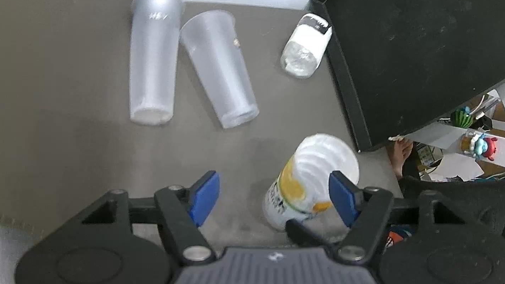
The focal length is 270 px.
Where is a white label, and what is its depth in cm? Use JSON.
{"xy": [306, 43], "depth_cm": 39.0}
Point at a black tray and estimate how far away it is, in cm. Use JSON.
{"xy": [438, 11], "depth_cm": 31.1}
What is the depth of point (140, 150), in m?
0.298
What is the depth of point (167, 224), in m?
0.071
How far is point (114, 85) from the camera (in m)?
0.290
